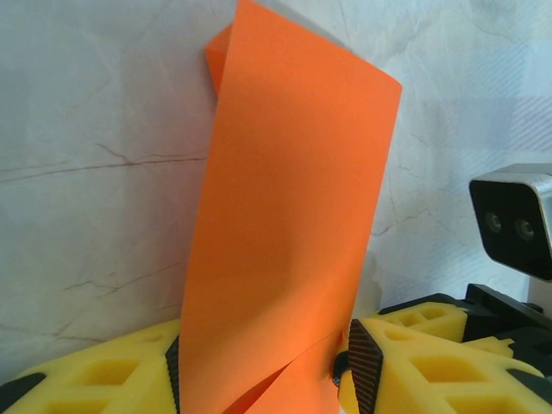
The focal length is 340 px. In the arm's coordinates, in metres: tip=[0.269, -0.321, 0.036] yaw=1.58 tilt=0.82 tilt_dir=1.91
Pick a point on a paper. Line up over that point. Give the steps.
Paper: pixel (285, 215)
Where the gripper would land: (255, 326)
Gap right in the picture ≈ 0.010 m
Gap up in the picture ≈ 0.032 m
Picture right, in the arm's axes = (cos(yaw), sin(yaw)) = (cos(1.58), sin(1.58)) = (-0.009, 1.000)
Picture up, in the arm's axes = (-sin(yaw), cos(yaw)) = (-1.000, -0.009)
Move = gap right × picture right + gap up × picture up = 0.010 × (-0.009, 1.000) + 0.032 × (-1.000, -0.009) = (-0.032, 0.010) m
Goal = tip + move = (0.269, -0.321) + (-0.032, 0.010) = (0.237, -0.311) m
Distance to move = √((-0.032)² + 0.010²) = 0.034 m
Already lined up (within 0.02 m)? 0.034 ≥ 0.02, so no
